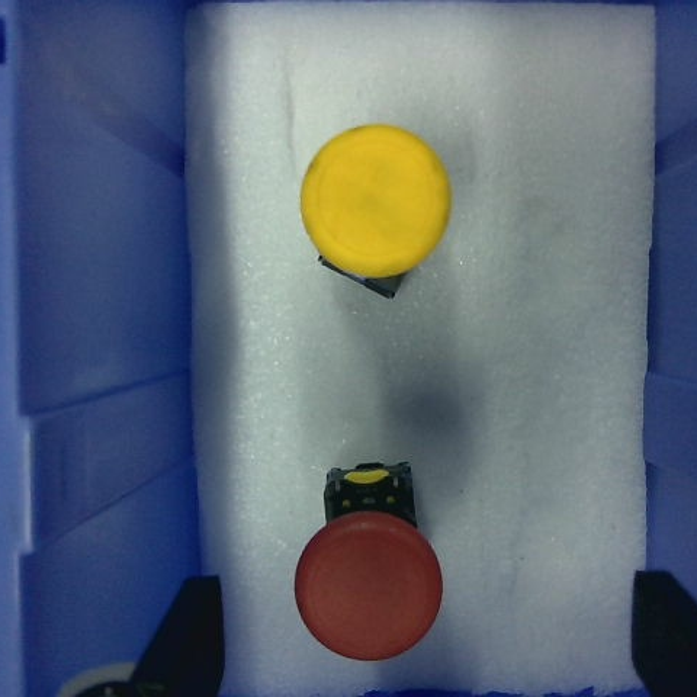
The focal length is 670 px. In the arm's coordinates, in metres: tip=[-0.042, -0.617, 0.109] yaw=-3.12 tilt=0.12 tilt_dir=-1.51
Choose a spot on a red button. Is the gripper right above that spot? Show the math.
Red button: pixel (369, 585)
Going straight down, the gripper lands at: (419, 574)
Offset right in the image ≈ -0.013 m
Offset up in the image ≈ -0.003 m
Image right, in the arm's axes = (cos(yaw), sin(yaw)) = (cos(-3.12), sin(-3.12)) = (-1.000, -0.022)
Image up, in the arm's axes = (-sin(yaw), cos(yaw)) = (0.022, -1.000)
Move = offset right × image right + offset up × image up = -0.013 × (-1.000, -0.022) + (-0.003) × (0.022, -1.000) = (0.013, 0.003) m
Goal = tip + move = (-0.042, -0.617) + (0.013, 0.003) = (-0.029, -0.614) m
Distance to move = √(0.013² + 0.003²) = 0.013 m
Lined up (within 0.02 m)? 0.013 < 0.02, so yes
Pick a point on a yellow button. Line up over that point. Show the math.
Yellow button: pixel (376, 196)
Going straight down, the gripper lands at: (419, 574)
Offset right in the image ≈ -0.009 m
Offset up in the image ≈ 0.096 m
Image right, in the arm's axes = (cos(yaw), sin(yaw)) = (cos(-3.12), sin(-3.12)) = (-1.000, -0.022)
Image up, in the arm's axes = (-sin(yaw), cos(yaw)) = (0.022, -1.000)
Move = offset right × image right + offset up × image up = -0.009 × (-1.000, -0.022) + 0.096 × (0.022, -1.000) = (0.011, -0.096) m
Goal = tip + move = (-0.042, -0.617) + (0.011, -0.096) = (-0.031, -0.713) m
Distance to move = √(0.011² + (-0.096)²) = 0.097 m
Already lined up (within 0.02 m)? 0.097 ≥ 0.02, so no
